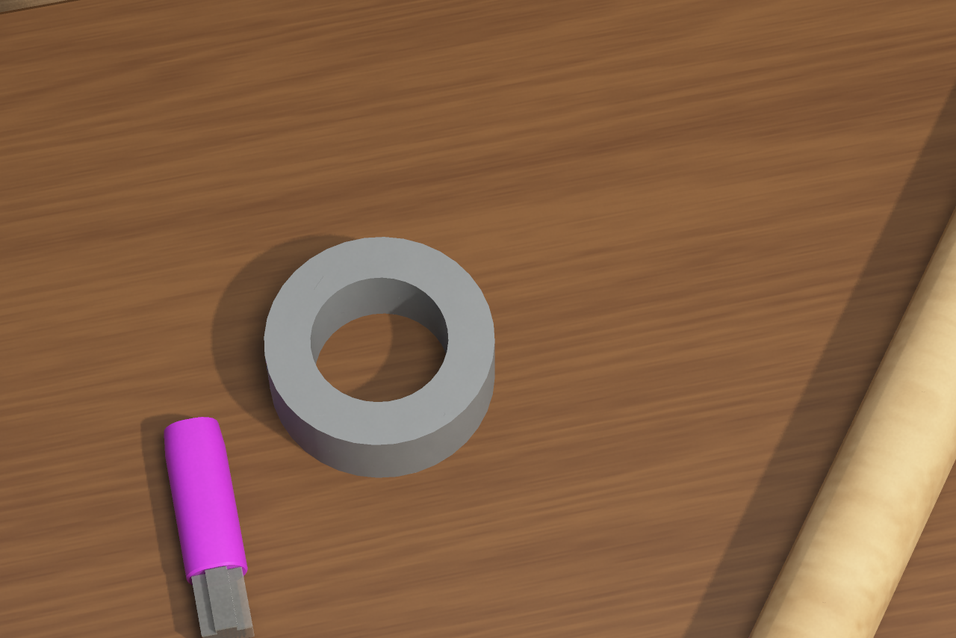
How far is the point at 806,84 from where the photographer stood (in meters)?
0.76

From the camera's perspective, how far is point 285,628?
0.70m

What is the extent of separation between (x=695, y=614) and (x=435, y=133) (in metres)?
0.14

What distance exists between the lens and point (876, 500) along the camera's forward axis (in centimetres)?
68.4

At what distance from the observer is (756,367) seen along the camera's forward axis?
28.62 inches

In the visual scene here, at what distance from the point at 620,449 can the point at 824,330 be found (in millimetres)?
58

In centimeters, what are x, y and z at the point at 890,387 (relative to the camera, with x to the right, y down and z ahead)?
(9.4, 1.6, 69.9)

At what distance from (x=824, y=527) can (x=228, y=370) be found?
0.484 feet

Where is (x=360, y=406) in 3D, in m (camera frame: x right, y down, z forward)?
(-0.027, 0.020, 0.702)

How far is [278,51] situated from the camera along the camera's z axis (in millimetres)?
766

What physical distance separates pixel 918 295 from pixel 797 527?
0.200 ft

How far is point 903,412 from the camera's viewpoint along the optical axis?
0.69m

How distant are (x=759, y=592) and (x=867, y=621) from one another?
0.03 m

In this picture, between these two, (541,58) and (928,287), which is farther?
(541,58)

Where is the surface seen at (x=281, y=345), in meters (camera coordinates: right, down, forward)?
(-0.045, 0.006, 0.709)

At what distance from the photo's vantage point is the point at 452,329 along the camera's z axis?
0.71 metres

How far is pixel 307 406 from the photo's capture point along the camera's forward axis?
0.70 meters

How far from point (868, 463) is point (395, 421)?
108mm

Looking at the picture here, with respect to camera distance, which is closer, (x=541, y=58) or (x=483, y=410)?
(x=483, y=410)

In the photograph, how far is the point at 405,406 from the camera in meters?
0.70

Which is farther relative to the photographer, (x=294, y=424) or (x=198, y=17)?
(x=198, y=17)
